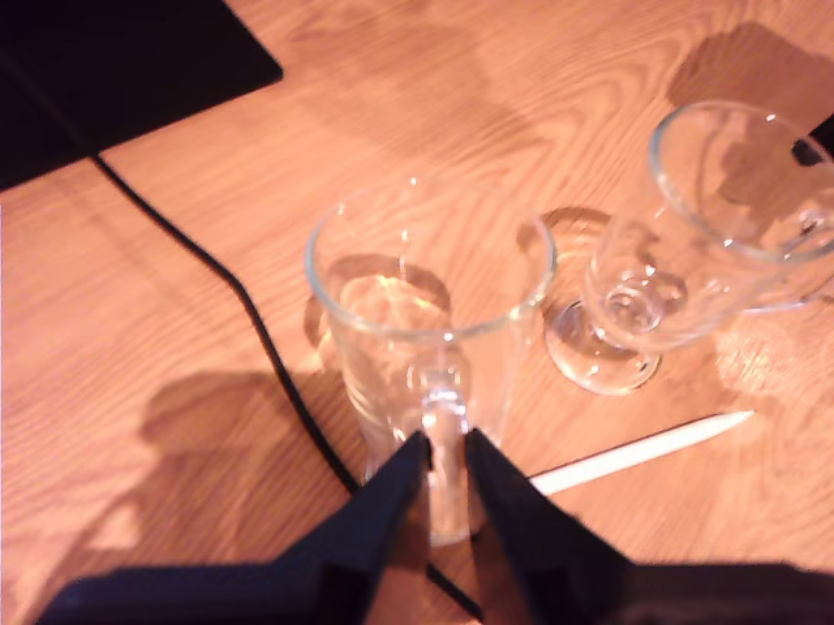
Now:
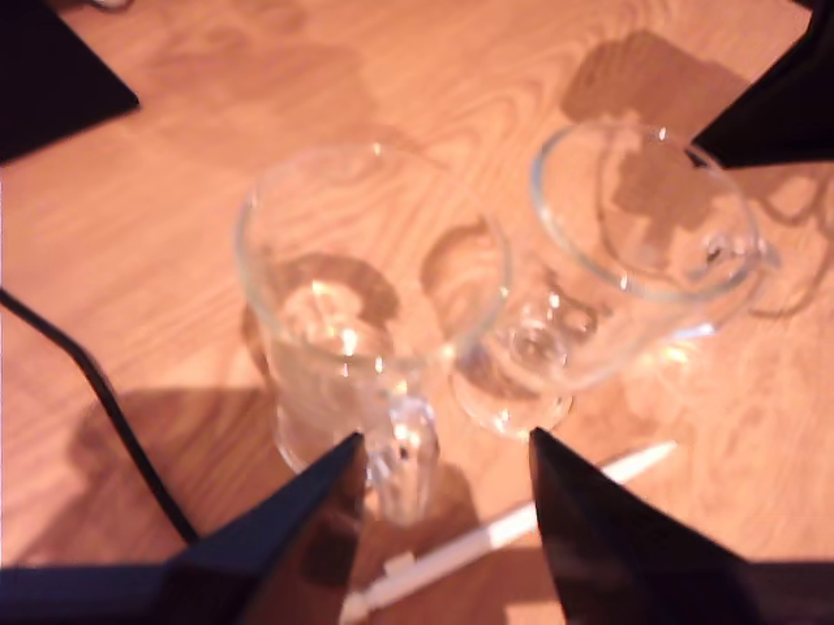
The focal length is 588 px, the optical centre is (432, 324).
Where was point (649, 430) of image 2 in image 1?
[730, 398]
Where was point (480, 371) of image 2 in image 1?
[572, 330]
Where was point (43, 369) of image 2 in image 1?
[206, 296]
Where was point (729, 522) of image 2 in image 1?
[798, 489]
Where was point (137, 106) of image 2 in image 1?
[281, 76]
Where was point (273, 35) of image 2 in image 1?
[398, 16]
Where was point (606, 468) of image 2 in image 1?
[681, 429]
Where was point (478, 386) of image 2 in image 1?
[570, 344]
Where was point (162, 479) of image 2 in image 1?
[299, 395]
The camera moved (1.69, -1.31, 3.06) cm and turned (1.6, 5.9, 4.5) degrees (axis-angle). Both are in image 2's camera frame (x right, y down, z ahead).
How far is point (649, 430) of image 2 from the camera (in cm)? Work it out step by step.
Same point in image 1: (730, 398)
Lens distortion: small
Corrected for the turn = (730, 398) rotated by (-1.6, -5.9, -4.5) degrees = (664, 391)
Shift in y = 391 - 430 = -39 px
Pixels from centre = 391 - 324 = 67 px
Depth = (focal length * move down - pixels from centre * move ahead) / shift = (588 * (-1.31) - 67 * 3.06) / (-39) = (-770.28 - 205.02) / (-39) = -975.3 / (-39) = 25.0 cm
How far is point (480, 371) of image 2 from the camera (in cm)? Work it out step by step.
Same point in image 1: (572, 330)
Lens distortion: small
Corrected for the turn = (572, 330) rotated by (-1.6, -5.9, -4.5) degrees = (510, 338)
Shift in y = 338 - 371 = -33 px
Pixels from centre = 338 - 324 = 14 px
Depth = (focal length * move down - pixels from centre * move ahead) / shift = (588 * (-1.31) - 14 * 3.06) / (-33) = (-770.28 - 42.84) / (-33) = -813.12 / (-33) = 24.6 cm
